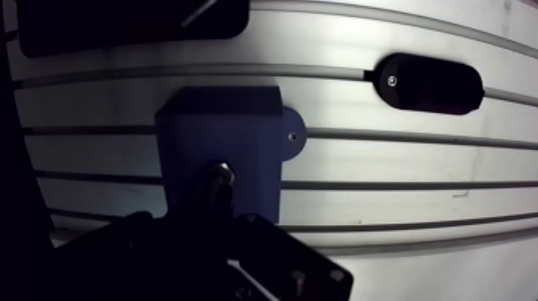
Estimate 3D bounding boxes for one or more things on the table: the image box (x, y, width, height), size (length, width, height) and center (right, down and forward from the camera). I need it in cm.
1. black oval plastic part: [367, 54, 117, 60], [9.3, 4.1, 3.7], [12.7, -5.1, 21.0] cm

